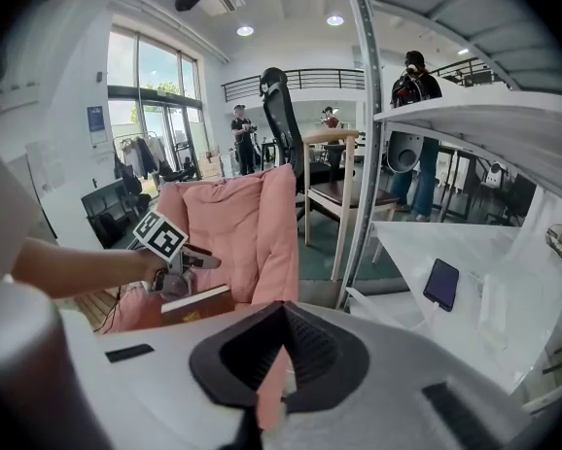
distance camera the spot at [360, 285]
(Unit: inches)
27.4 inches.
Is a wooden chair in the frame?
Yes.
